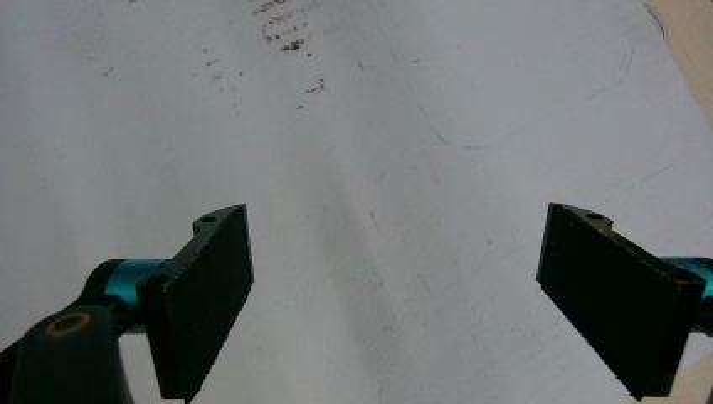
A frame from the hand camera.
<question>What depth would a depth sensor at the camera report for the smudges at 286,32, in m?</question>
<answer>0.248m</answer>
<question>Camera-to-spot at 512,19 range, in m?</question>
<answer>0.268m</answer>
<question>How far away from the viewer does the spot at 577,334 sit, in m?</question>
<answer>0.244m</answer>
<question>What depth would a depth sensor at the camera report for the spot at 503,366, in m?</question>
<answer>0.236m</answer>
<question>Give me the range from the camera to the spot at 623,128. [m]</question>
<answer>0.268m</answer>
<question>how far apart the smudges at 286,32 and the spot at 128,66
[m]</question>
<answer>0.104m</answer>
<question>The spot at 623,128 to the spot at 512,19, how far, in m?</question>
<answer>0.115m</answer>
